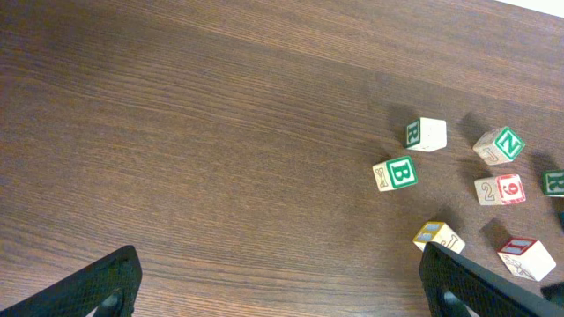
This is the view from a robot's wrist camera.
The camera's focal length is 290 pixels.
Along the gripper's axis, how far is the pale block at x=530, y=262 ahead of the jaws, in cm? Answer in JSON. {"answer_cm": 14.8}
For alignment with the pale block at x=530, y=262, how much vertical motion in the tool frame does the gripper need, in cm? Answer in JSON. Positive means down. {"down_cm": 15.6}
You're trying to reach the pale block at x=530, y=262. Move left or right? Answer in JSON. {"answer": "right"}
